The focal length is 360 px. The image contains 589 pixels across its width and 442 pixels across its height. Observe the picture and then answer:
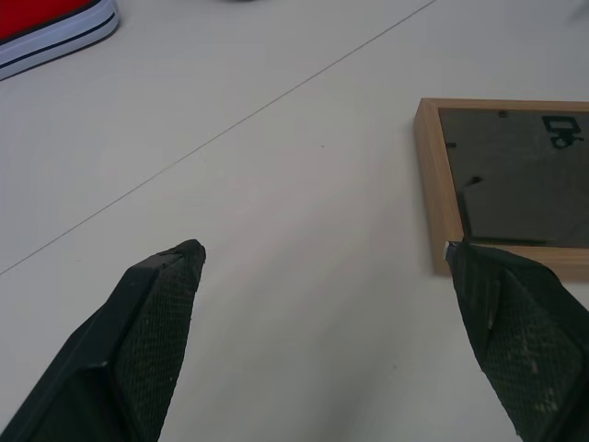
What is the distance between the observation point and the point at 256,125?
10.48 inches

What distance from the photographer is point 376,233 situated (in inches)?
8.16

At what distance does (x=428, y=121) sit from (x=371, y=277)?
0.10 metres

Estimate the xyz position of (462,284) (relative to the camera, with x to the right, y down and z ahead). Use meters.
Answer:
(0.043, 0.016, 0.092)

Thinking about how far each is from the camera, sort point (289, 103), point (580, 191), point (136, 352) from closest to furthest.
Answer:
point (136, 352), point (580, 191), point (289, 103)

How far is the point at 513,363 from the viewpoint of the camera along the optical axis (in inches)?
2.78

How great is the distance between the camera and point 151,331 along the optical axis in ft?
0.22

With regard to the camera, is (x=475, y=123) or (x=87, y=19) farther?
(x=87, y=19)

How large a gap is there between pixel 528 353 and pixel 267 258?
0.15m

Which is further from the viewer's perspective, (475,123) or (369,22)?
(369,22)

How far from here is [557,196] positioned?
18.6cm

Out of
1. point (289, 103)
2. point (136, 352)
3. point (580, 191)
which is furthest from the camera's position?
point (289, 103)

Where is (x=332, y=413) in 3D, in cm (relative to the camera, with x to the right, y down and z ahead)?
(1.6, 8.1, 15.2)

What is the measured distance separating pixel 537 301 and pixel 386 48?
286mm

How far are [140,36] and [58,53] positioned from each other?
0.08 metres

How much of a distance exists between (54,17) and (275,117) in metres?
0.25

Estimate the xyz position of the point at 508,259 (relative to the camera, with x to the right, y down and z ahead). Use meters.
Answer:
(0.046, 0.008, 0.077)

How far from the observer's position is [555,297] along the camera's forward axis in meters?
0.07

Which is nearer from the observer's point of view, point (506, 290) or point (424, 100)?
point (506, 290)

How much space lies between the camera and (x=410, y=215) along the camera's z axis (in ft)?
0.69

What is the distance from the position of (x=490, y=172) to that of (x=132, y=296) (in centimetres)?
19.2

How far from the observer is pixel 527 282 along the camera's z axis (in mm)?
69

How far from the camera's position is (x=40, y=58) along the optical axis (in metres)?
0.34
